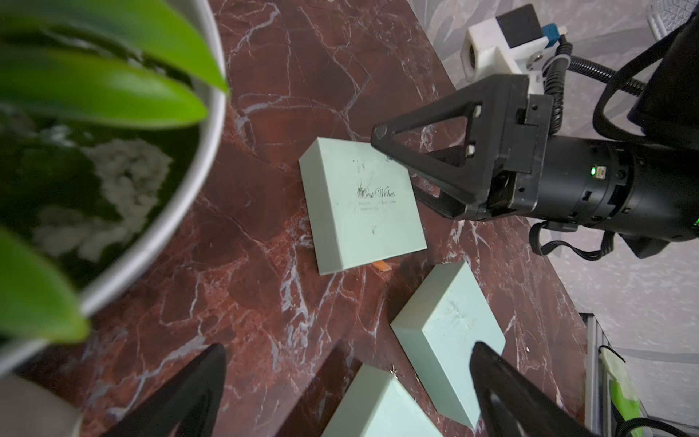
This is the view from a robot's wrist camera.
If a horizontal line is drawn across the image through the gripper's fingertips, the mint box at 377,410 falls below it.
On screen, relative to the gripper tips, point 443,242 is higher.
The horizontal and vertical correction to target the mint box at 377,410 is 1.8 cm to the right and 8.2 cm down.
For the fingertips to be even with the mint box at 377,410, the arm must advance 2.4 cm.
